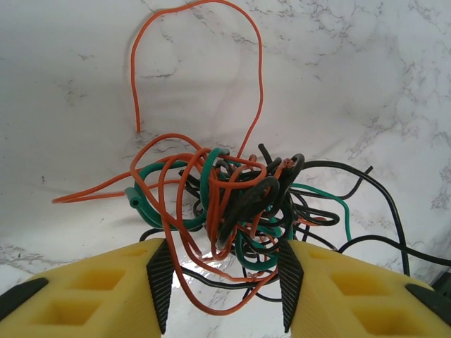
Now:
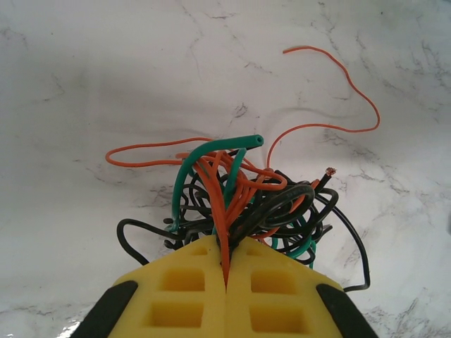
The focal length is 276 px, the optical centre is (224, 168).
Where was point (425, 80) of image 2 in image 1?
[298, 24]
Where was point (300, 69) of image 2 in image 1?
[60, 38]
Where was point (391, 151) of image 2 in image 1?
[258, 135]
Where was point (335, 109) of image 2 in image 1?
[150, 96]
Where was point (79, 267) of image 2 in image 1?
out of view
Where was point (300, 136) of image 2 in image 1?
[86, 158]
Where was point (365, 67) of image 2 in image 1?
[197, 18]
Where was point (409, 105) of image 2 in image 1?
[277, 65]
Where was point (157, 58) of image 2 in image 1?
out of view
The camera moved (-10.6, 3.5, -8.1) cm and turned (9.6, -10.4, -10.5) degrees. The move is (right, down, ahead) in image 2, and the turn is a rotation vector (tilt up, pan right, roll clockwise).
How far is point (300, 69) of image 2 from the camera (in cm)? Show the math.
In image 1: (60, 38)
Lens distortion: small
Without the rotation = (60, 38) rotated by (-9.6, 10.4, 10.5) degrees = (148, 79)
Disparity in x = 148 − 300 = -152 px
Pixels from centre = 148 − 224 = -76 px
Depth = (focal length × move right − pixels from centre × move ahead) ÷ disparity = (276 × (-10.6) − (-76) × (-8.1)) ÷ (-152) = (-2925.6 − 615.6) ÷ (-152) = -3541.2 ÷ (-152) = 23.3 cm
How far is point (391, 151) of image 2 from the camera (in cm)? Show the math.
In image 1: (258, 135)
Lens distortion: small
Without the rotation = (258, 135) rotated by (-9.6, 10.4, 10.5) degrees = (312, 193)
Disparity in x = 312 − 391 = -79 px
Pixels from centre = 312 − 224 = 88 px
Depth = (focal length × move right − pixels from centre × move ahead) ÷ disparity = (276 × (-10.6) − 88 × (-8.1)) ÷ (-79) = (-2925.6 − (-712.8)) ÷ (-79) = -2212.8 ÷ (-79) = 28.0 cm
